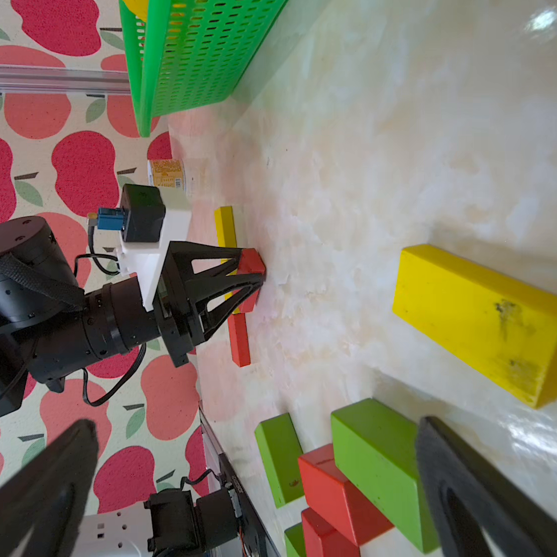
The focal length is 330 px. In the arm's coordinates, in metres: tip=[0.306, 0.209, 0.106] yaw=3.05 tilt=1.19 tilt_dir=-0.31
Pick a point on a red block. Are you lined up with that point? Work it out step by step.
Red block: pixel (334, 498)
Where the gripper would land if lowered vertically: (461, 371)
Error right in the image ≈ -0.052 m
Error up in the image ≈ -0.106 m
Image right, in the arm's axes = (cos(yaw), sin(yaw)) = (cos(3.05), sin(3.05)) = (-0.996, 0.091)
Image up, in the arm's axes = (-sin(yaw), cos(yaw)) = (-0.091, -0.996)
Move = error right × image right + error up × image up = -0.052 × (-0.996, 0.091) + (-0.106) × (-0.091, -0.996) = (0.061, 0.101) m
New position = tip + move = (0.306, 0.209) + (0.061, 0.101) = (0.367, 0.310) m
Length of the move = √(0.061² + 0.101²) = 0.118 m
Lined up (within 0.02 m)? 0.118 ≥ 0.02, so no
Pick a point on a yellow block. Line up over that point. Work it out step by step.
Yellow block: pixel (513, 329)
Where the gripper would land if lowered vertically: (461, 371)
Error right in the image ≈ 0.014 m
Error up in the image ≈ 0.023 m
Image right, in the arm's axes = (cos(yaw), sin(yaw)) = (cos(3.05), sin(3.05)) = (-0.996, 0.091)
Image up, in the arm's axes = (-sin(yaw), cos(yaw)) = (-0.091, -0.996)
Move = error right × image right + error up × image up = 0.014 × (-0.996, 0.091) + 0.023 × (-0.091, -0.996) = (-0.016, -0.022) m
New position = tip + move = (0.306, 0.209) + (-0.016, -0.022) = (0.290, 0.187) m
Length of the move = √((-0.016)² + (-0.022)²) = 0.027 m
Lined up to begin with (within 0.02 m)? 0.027 ≥ 0.02, so no
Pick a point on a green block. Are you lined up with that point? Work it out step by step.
Green block: pixel (274, 433)
Where the gripper would land if lowered vertically: (461, 371)
Error right in the image ≈ -0.154 m
Error up in the image ≈ -0.154 m
Image right, in the arm's axes = (cos(yaw), sin(yaw)) = (cos(3.05), sin(3.05)) = (-0.996, 0.091)
Image up, in the arm's axes = (-sin(yaw), cos(yaw)) = (-0.091, -0.996)
Move = error right × image right + error up × image up = -0.154 × (-0.996, 0.091) + (-0.154) × (-0.091, -0.996) = (0.167, 0.139) m
New position = tip + move = (0.306, 0.209) + (0.167, 0.139) = (0.473, 0.348) m
Length of the move = √(0.167² + 0.139²) = 0.217 m
Lined up (within 0.02 m)? 0.217 ≥ 0.02, so no
